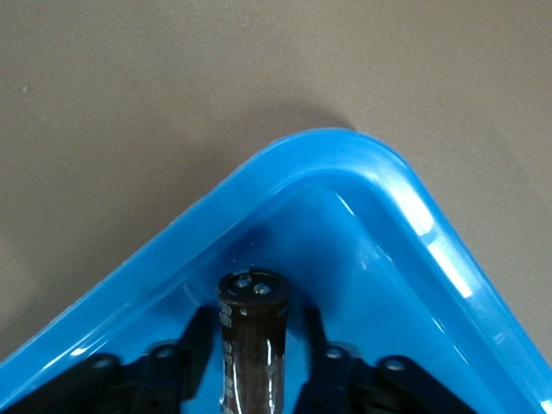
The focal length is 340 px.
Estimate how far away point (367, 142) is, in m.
0.103
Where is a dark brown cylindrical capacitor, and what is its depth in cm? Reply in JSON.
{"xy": [252, 295], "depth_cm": 12.8}
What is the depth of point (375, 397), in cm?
10.4
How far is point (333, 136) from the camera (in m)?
0.102
